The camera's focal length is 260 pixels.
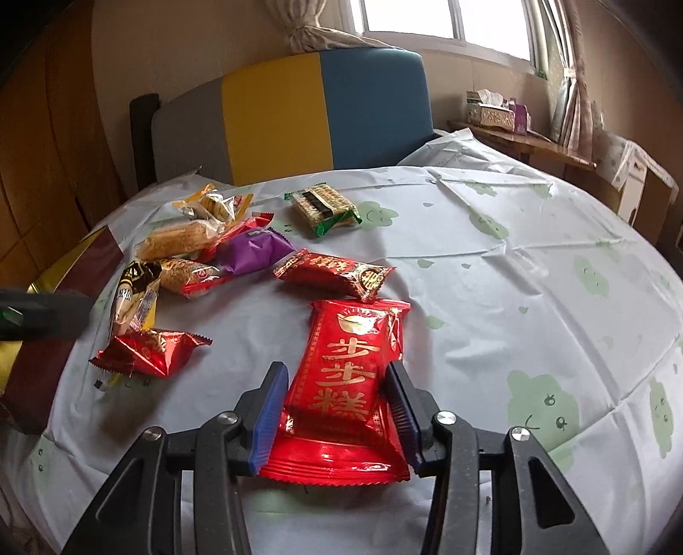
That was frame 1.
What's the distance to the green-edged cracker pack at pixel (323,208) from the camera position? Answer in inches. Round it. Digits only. 10
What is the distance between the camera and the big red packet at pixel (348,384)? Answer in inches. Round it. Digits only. 4
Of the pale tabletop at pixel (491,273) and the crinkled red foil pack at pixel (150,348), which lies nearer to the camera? crinkled red foil pack
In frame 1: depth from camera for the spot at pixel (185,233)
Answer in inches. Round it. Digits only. 8
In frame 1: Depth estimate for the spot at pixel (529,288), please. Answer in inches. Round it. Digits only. 6
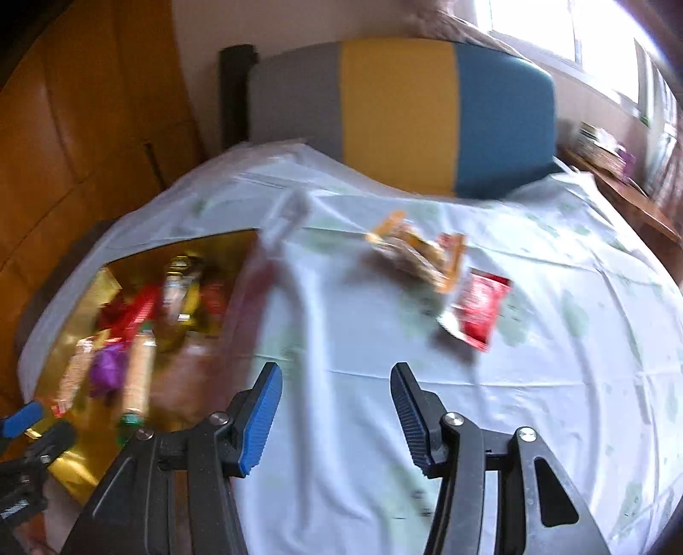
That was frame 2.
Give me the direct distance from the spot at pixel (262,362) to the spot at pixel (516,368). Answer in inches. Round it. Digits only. 8
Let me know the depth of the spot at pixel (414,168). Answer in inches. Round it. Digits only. 30
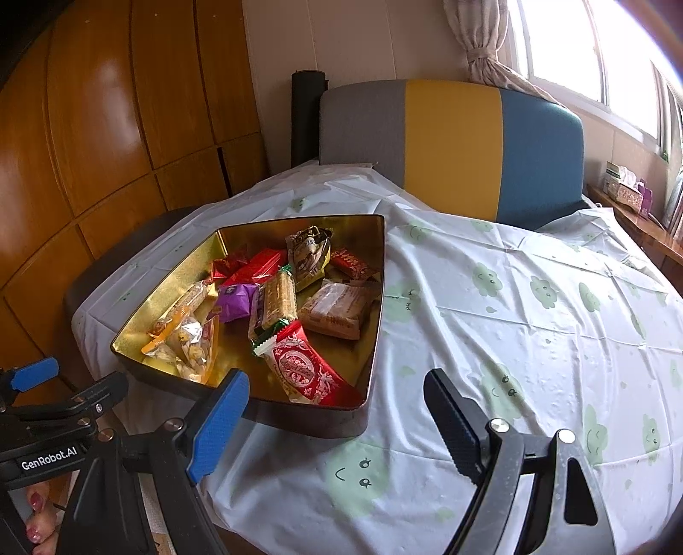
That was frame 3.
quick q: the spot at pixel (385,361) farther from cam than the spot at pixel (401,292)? No.
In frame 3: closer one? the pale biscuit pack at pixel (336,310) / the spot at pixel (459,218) pale biscuit pack at pixel (336,310)
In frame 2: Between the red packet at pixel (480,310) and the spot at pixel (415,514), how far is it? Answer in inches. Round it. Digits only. 7
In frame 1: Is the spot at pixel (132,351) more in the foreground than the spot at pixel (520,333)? Yes.
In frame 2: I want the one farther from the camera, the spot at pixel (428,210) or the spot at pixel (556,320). spot at pixel (428,210)
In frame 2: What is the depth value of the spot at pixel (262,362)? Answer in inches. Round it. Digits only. 8
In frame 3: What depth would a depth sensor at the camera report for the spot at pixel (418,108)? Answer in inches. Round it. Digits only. 30
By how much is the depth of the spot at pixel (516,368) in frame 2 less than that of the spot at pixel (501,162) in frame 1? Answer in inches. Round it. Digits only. 11
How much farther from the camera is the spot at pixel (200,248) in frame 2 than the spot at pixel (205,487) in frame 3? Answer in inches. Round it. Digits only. 4
